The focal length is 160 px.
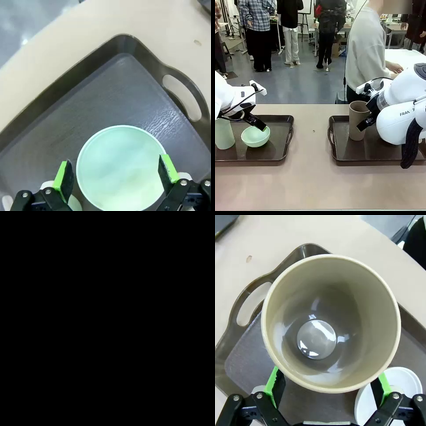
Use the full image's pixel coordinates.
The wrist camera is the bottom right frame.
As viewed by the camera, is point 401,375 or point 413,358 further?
point 413,358

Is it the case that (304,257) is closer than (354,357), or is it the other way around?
(354,357)

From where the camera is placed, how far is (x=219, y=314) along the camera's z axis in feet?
0.80

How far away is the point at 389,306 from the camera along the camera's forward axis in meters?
0.10

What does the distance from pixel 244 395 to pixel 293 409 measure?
82 mm

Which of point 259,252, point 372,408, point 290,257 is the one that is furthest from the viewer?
point 259,252

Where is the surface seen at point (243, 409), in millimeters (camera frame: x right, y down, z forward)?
(-50, 56, 83)

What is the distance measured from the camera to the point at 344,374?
0.12 meters

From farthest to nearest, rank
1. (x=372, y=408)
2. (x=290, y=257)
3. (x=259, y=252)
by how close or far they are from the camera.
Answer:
(x=259, y=252)
(x=290, y=257)
(x=372, y=408)

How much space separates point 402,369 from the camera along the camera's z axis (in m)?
0.20

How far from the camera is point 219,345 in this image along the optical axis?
0.21 metres

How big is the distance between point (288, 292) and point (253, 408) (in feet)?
0.27

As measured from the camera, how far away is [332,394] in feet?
0.78

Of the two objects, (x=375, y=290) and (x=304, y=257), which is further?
(x=304, y=257)

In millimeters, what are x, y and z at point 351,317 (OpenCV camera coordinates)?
(27, -3, 136)

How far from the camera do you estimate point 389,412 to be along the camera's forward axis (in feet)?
0.25

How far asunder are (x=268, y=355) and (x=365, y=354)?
170 millimetres

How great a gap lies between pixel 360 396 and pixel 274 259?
267mm

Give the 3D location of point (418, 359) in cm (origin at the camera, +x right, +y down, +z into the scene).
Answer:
(19.1, 7.6, 26.3)

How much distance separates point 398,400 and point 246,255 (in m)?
0.32

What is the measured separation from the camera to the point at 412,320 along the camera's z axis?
0.827 feet

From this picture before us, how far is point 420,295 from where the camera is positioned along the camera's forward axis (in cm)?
29.5

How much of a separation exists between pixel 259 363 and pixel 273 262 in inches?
7.02
